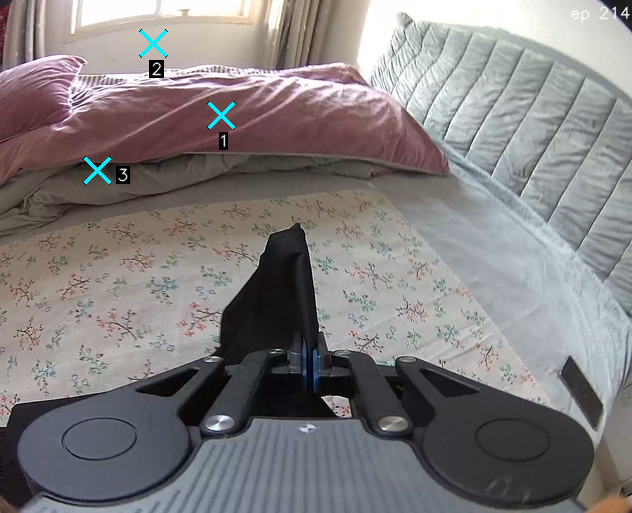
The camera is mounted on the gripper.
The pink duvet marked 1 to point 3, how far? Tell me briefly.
Just about 27.2 cm.
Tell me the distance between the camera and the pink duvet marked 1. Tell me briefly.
50.8 cm, roughly.
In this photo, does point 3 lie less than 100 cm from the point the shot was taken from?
Yes
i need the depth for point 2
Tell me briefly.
138.8 cm.
